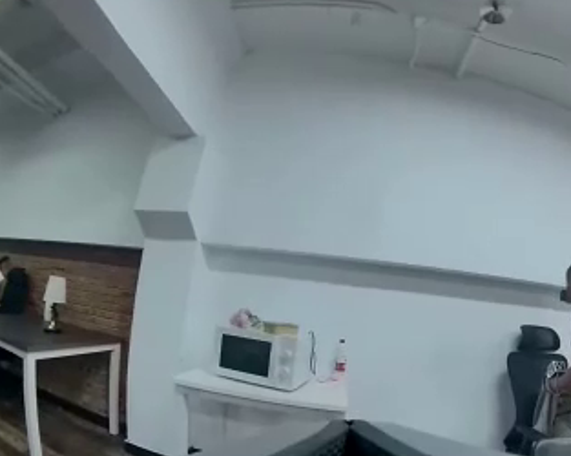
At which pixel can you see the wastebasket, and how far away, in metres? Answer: No wastebasket in view.
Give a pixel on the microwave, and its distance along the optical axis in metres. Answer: (261, 356), 1.17 metres
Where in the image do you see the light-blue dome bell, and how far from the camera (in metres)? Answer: Can't see any light-blue dome bell.
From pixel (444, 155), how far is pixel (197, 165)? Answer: 1.58 metres.
